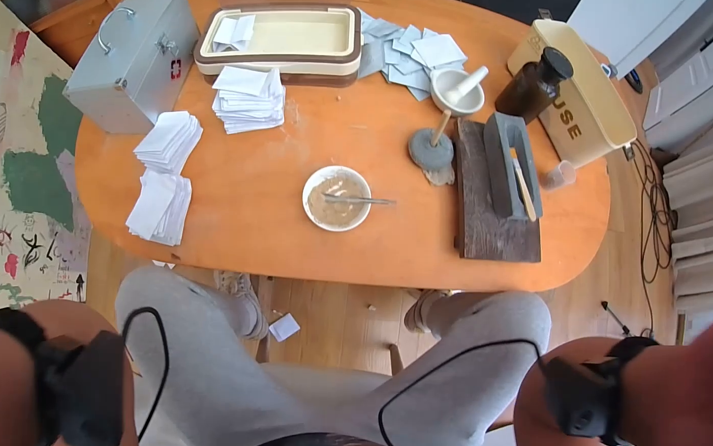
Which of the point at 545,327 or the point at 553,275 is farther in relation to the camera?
the point at 553,275

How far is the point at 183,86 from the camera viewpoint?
1.556 ft

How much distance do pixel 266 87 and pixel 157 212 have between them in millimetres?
245

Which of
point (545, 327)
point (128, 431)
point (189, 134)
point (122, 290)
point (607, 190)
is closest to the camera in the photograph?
point (128, 431)

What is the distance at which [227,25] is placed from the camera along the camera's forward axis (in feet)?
1.452

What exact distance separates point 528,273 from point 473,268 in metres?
0.116

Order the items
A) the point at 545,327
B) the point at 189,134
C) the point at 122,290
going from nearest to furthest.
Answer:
the point at 122,290, the point at 545,327, the point at 189,134

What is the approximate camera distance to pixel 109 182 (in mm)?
417

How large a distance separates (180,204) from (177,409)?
11.90 inches

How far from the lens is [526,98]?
47.1cm

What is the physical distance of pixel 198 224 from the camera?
42.9cm

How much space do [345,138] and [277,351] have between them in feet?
2.724

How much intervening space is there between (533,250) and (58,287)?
1.481 meters

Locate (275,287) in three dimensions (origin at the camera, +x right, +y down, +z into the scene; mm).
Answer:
(-278, 222, 1041)

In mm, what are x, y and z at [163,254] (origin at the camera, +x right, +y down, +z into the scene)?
(-294, 47, 411)

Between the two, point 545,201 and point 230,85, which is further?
point 545,201

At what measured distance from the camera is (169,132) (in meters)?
0.398

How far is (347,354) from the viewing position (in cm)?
102.6

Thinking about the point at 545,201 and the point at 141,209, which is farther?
the point at 545,201

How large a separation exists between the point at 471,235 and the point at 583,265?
0.999 feet

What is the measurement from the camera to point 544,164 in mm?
539

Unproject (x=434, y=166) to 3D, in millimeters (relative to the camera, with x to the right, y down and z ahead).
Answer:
(122, -88, 472)

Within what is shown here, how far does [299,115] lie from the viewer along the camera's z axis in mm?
491
